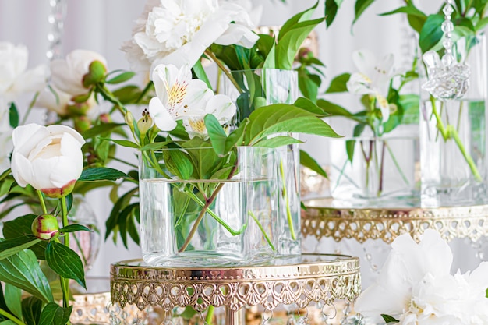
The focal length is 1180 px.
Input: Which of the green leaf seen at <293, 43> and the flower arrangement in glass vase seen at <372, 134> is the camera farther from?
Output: The flower arrangement in glass vase.
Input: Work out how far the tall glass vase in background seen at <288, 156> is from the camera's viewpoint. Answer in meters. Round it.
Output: 1.2 metres.
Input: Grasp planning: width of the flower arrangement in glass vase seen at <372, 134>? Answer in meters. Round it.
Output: 0.1 metres.
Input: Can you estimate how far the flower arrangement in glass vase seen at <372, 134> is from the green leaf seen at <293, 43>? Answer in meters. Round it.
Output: 0.3 metres.
